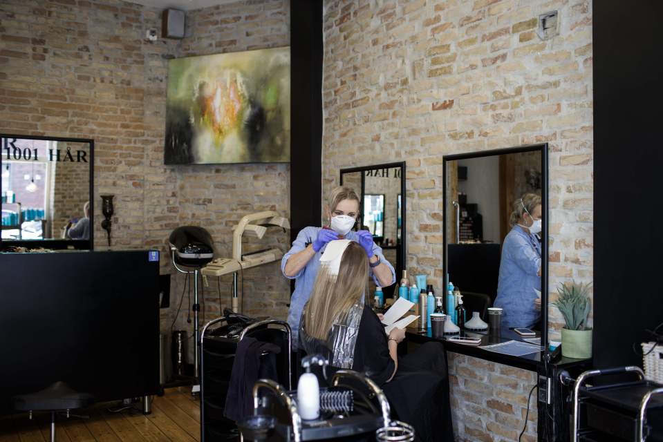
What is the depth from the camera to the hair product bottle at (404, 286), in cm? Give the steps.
Edges: (404, 269), (403, 298)
Actual size parallel to the image plane ≈ 18.5 cm
Apparent size = √((404 − 403)² + (298 − 269)²) = 29 px
Focal length ≈ 620 px
Depth = focal length × actual size / apparent size = 620 × 18.5 / 29 = 395.5 cm
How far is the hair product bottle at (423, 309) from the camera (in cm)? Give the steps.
Edges: (423, 291), (423, 331)
Actual size parallel to the image plane ≈ 24.6 cm
Apparent size = 331 − 291 = 40 px
Depth = focal length × actual size / apparent size = 620 × 24.6 / 40 = 381.3 cm
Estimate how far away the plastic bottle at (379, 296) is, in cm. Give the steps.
Edges: (377, 286), (380, 307)
Actual size parallel to the image plane ≈ 14.4 cm
Apparent size = √((380 − 377)² + (307 − 286)²) = 21 px
Depth = focal length × actual size / apparent size = 620 × 14.4 / 21 = 425.1 cm
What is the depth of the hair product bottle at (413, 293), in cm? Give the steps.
Edges: (414, 284), (413, 302)
Actual size parallel to the image plane ≈ 11.8 cm
Apparent size = √((414 − 413)² + (302 − 284)²) = 18 px
Depth = focal length × actual size / apparent size = 620 × 11.8 / 18 = 406.4 cm
